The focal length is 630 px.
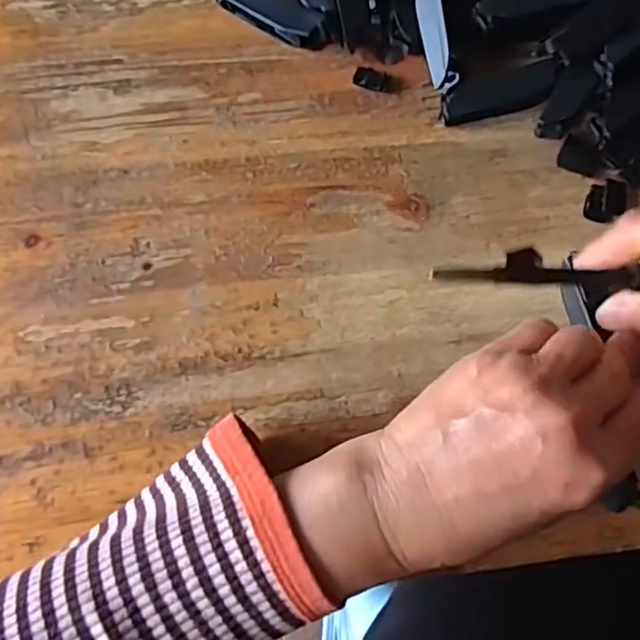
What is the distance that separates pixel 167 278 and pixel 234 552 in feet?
0.465

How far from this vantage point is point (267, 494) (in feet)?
0.803

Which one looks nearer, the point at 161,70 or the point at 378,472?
the point at 378,472

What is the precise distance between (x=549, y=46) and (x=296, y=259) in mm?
174

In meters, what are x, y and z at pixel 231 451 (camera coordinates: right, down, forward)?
(-0.034, 0.050, 0.263)

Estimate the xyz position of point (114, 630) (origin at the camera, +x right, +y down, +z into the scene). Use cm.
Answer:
(-6.8, 10.3, 23.9)

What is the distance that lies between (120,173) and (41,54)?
0.094 meters

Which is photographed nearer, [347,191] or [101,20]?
[347,191]

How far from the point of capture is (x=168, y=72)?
1.165 ft

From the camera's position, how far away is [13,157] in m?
0.349

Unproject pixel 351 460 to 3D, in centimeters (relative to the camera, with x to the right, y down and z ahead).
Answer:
(1.3, 5.1, 24.5)

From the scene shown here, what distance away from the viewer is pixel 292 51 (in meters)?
0.352

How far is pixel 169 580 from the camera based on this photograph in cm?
24.2

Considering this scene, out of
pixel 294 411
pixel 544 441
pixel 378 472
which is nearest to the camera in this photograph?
pixel 544 441

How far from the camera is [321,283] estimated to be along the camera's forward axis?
319 mm

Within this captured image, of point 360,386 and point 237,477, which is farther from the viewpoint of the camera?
point 360,386

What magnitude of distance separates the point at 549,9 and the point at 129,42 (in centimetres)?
24.0

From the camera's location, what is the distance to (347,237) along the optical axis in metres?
0.323

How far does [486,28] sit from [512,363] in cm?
19.8

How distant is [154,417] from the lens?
1.017 feet

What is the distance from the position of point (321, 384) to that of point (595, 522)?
136 millimetres

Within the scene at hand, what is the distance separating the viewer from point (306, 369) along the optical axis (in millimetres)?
310

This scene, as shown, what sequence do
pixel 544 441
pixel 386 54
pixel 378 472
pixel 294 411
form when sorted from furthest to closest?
pixel 386 54 > pixel 294 411 > pixel 378 472 > pixel 544 441
